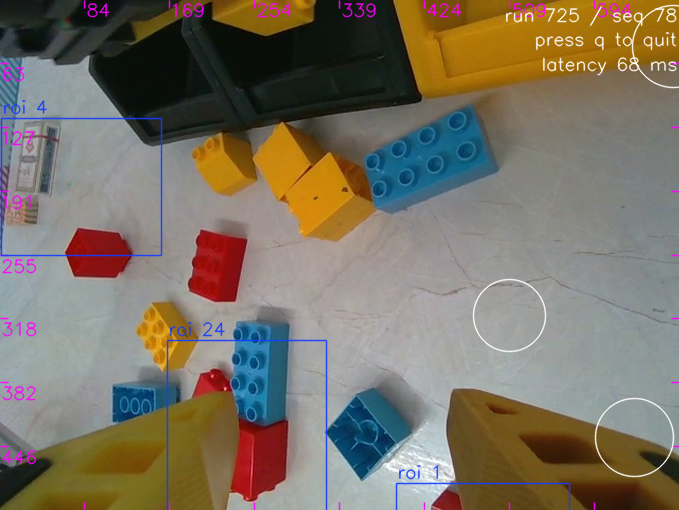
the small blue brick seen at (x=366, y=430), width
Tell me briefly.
Looks like 39 millimeters.
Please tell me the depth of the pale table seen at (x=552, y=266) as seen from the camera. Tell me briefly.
Around 193 millimeters.
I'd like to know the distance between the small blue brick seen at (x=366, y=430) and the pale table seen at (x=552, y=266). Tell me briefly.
Looks like 129 millimeters.
